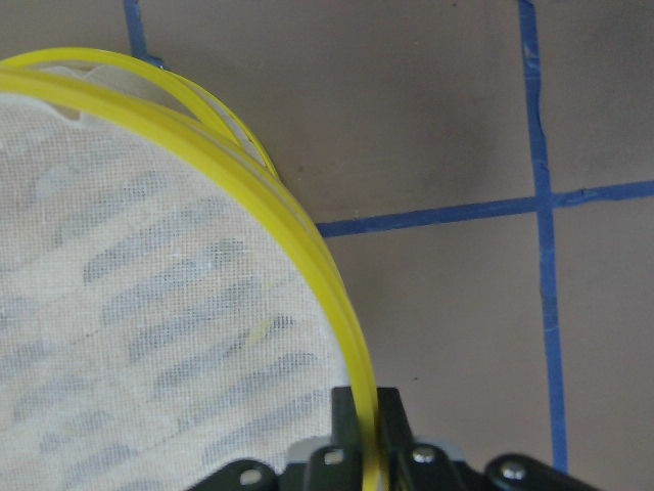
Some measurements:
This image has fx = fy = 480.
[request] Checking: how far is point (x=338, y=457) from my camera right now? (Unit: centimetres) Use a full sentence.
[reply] Point (x=338, y=457) is at a depth of 11.3 cm.
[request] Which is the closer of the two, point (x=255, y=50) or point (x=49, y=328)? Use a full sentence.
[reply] Of point (x=255, y=50) and point (x=49, y=328), the lower depth value goes to point (x=49, y=328).
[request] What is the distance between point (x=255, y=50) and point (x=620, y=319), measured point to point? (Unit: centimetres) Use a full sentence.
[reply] The distance of point (x=255, y=50) from point (x=620, y=319) is about 29.3 cm.
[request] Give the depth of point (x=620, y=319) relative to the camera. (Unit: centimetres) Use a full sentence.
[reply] The z-distance from the camera to point (x=620, y=319) is 31.0 cm.
